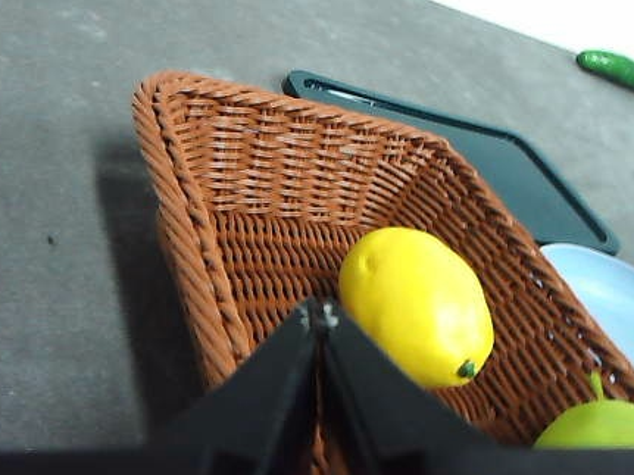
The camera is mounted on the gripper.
> L/R offset to the lemon @ (418, 303) from the tips?
(1) right: 3.8 cm
(2) left: 3.8 cm
1
> The lemon @ (418, 303) — how far ahead of the fingertips along the approach axis?
(1) 10.6 cm
(2) 16.9 cm
1
